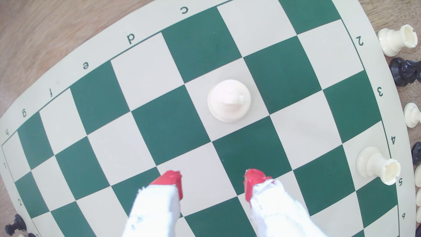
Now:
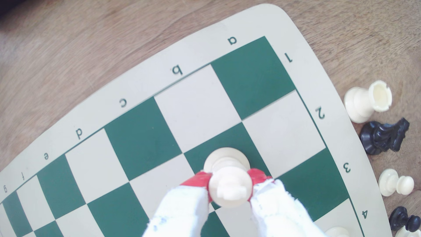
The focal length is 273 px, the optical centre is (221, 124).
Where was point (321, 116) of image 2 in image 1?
[361, 43]
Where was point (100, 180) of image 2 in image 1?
[151, 84]
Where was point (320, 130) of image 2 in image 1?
[360, 54]
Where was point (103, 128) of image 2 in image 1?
[160, 32]
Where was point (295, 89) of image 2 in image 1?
[340, 19]
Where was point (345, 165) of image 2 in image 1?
[379, 89]
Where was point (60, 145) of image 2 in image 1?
[106, 52]
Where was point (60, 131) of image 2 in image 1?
[107, 38]
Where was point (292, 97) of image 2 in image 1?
[337, 24]
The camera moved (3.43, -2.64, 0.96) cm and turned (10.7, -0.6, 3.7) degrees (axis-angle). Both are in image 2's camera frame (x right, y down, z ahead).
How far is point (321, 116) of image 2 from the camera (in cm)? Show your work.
Match in image 1: (361, 43)
Lens distortion: too large to triangulate
Estimated depth ≈ 14.9 cm
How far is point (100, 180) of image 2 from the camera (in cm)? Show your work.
Match in image 1: (151, 84)
Lens distortion: too large to triangulate
Estimated depth ≈ 14.9 cm
